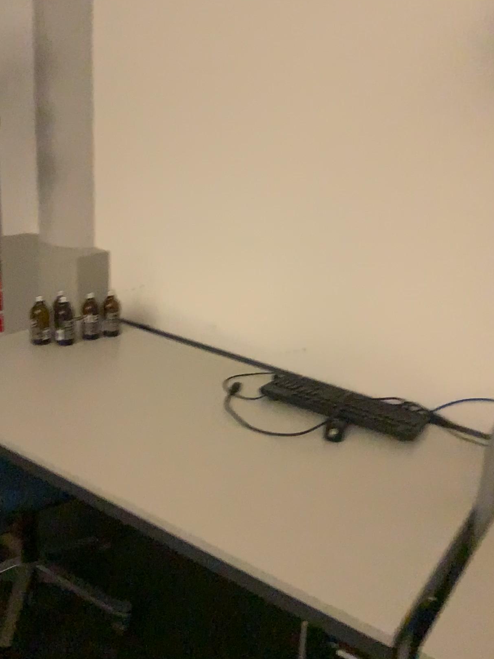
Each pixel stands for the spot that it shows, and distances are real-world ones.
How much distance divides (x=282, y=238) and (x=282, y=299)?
0.66ft

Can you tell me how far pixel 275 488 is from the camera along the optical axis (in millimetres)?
1455

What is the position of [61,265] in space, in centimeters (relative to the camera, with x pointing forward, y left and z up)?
(251, 72, 25)

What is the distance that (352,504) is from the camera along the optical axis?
4.63 feet

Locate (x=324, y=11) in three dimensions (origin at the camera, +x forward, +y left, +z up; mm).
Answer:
(1810, -221, 905)

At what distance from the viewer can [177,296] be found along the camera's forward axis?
239 cm

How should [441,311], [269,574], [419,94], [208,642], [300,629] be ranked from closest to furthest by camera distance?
1. [269,574]
2. [300,629]
3. [419,94]
4. [441,311]
5. [208,642]

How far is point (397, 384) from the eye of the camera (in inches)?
77.4

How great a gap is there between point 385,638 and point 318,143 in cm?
135

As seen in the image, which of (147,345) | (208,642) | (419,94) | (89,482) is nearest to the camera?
(89,482)

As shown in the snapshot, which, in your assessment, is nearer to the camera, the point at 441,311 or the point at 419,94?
the point at 419,94

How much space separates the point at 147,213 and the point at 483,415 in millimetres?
1343

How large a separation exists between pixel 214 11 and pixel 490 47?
0.88 metres

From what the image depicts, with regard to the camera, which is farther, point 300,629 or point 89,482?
point 300,629

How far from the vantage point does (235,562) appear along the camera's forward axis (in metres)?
1.24

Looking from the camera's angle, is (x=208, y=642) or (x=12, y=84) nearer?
(x=208, y=642)

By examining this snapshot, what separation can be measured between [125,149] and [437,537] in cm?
171

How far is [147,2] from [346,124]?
0.86m

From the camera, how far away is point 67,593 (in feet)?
6.88

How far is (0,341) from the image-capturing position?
2.26 m

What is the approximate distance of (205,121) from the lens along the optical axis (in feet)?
7.01

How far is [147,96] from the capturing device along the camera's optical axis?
2249 mm

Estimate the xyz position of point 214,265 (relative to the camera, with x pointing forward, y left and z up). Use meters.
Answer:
(2.26, 0.11, 0.22)
